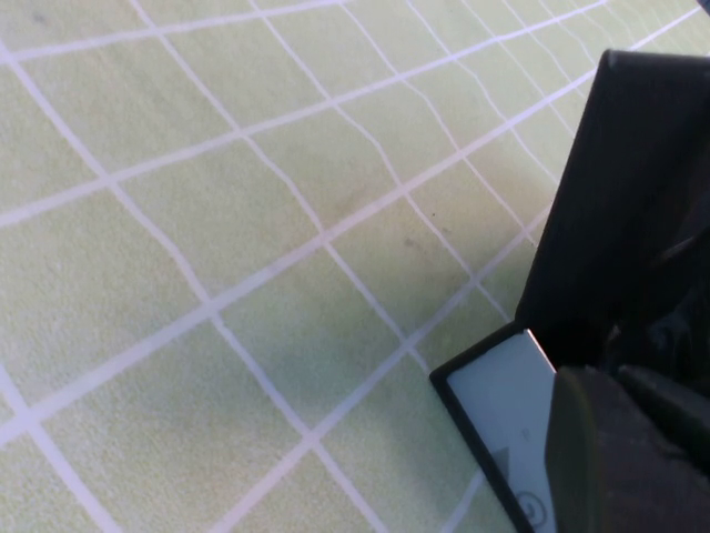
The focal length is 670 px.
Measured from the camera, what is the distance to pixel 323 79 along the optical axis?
23.7cm

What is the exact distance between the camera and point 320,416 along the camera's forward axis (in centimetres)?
16.4

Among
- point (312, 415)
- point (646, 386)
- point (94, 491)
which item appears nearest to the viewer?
point (646, 386)

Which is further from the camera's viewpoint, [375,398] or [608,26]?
[608,26]

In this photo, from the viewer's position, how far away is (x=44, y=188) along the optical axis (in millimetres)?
152

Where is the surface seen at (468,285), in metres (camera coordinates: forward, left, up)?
(0.226, -0.040, -0.003)

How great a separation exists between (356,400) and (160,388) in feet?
0.170

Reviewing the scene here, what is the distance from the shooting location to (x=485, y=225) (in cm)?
25.0

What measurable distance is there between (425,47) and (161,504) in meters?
0.226

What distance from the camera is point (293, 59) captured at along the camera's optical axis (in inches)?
9.18

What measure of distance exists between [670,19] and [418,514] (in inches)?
21.36

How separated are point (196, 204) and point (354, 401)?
0.214ft

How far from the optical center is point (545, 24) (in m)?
0.389

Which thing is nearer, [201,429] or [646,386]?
[646,386]

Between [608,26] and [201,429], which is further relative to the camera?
[608,26]

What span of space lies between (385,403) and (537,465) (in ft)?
0.136

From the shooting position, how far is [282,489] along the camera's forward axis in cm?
14.9

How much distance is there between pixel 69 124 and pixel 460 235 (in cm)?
13.2

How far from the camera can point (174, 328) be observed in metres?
0.153

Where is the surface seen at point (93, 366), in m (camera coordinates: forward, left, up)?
(0.138, 0.053, -0.019)

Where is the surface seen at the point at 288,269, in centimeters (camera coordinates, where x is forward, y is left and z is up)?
(18.2, 1.7, 0.2)

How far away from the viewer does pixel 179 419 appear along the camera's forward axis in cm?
14.3

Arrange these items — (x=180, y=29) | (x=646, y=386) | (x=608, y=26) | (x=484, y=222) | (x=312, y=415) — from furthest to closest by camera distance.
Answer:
(x=608, y=26) → (x=484, y=222) → (x=180, y=29) → (x=312, y=415) → (x=646, y=386)
